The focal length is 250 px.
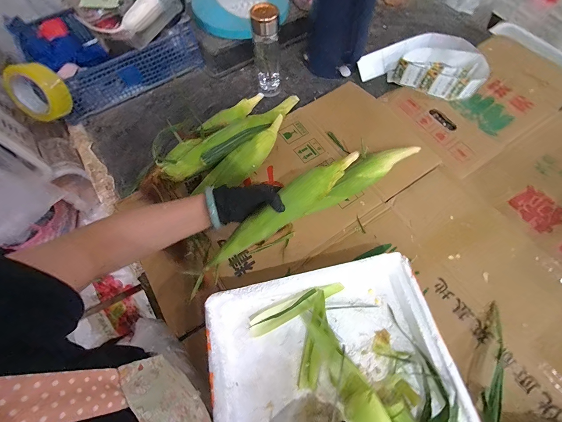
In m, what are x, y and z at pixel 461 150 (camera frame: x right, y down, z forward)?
(0.427, -0.143, 0.595)

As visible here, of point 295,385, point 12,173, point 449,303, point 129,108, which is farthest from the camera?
point 129,108

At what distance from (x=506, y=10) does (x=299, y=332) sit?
1700mm

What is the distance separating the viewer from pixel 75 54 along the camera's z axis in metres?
0.696

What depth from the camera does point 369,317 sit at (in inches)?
17.04

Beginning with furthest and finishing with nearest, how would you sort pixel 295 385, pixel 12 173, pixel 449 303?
1. pixel 12 173
2. pixel 449 303
3. pixel 295 385

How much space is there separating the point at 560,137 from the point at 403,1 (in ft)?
2.000

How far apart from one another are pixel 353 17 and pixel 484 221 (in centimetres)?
52.2

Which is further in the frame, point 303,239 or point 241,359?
point 303,239

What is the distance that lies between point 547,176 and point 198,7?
3.227 feet

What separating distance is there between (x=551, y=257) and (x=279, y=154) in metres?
0.585

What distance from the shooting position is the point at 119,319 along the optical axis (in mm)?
775

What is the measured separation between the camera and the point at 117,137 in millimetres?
644

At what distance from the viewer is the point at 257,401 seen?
389mm

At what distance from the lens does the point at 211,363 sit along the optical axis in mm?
378

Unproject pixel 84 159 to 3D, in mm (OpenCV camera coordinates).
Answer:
(-486, -126, 623)

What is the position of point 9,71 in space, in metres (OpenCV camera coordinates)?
(-0.551, -0.283, 0.511)

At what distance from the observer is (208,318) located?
406mm

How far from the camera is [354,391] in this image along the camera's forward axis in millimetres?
375

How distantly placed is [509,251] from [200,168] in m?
0.646

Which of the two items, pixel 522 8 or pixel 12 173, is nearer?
pixel 12 173

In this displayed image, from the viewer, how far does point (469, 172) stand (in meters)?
0.570

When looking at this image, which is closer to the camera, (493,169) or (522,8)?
(493,169)
